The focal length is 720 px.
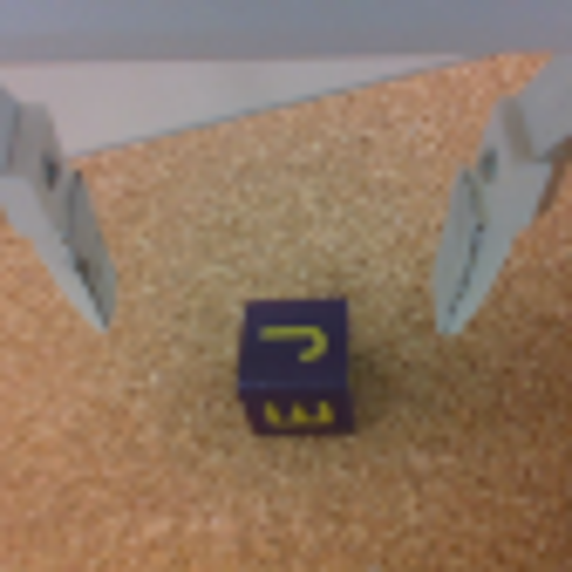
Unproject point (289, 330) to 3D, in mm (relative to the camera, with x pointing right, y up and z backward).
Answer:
(-1, -14, -234)

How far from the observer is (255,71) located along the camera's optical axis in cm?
36.7

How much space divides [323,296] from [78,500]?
0.12 m

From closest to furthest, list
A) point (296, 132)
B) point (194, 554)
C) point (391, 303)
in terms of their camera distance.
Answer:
point (194, 554) < point (391, 303) < point (296, 132)

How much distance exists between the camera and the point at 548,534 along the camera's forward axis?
0.22 metres

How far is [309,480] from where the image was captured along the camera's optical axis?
24.1 centimetres

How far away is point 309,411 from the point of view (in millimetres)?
235

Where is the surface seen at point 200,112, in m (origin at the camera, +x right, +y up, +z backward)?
(-0.046, 0.088, -0.359)

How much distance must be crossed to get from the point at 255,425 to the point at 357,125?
0.16 metres

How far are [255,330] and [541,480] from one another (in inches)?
4.05

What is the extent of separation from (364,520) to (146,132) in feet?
0.72

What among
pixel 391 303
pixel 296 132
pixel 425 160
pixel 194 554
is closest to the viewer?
pixel 194 554

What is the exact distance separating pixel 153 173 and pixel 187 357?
105mm

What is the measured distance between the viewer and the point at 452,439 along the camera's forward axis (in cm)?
24.2

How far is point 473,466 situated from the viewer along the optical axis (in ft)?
0.77

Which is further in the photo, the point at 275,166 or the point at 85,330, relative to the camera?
the point at 275,166

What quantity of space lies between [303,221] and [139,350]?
8.8 centimetres

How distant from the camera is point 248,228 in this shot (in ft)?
1.02

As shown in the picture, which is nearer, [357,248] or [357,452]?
[357,452]

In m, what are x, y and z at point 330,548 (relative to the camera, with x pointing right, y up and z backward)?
(0.012, -0.082, -0.227)

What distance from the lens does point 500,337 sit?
262mm

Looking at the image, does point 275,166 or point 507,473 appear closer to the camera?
point 507,473

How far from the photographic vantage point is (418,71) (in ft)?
1.16
